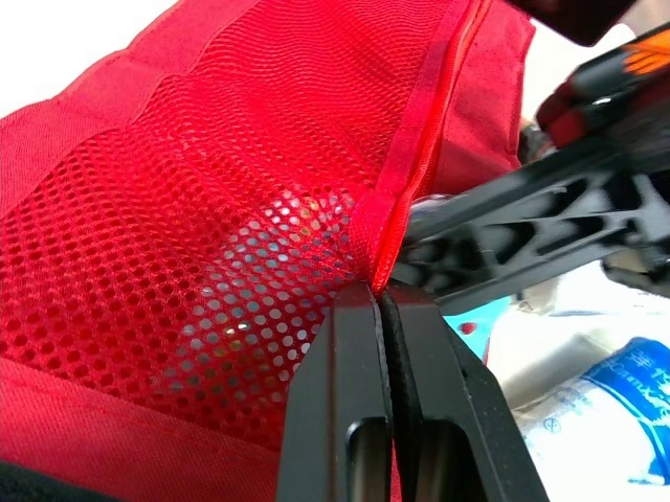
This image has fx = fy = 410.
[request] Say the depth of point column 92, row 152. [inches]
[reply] 5.0 in
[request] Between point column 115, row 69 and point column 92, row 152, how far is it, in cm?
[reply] 5.1 cm
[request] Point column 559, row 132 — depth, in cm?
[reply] 10.1 cm
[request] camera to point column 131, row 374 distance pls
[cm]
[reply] 9.1 cm
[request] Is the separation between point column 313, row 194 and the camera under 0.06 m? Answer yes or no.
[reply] no
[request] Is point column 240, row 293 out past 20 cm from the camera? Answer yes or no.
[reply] no
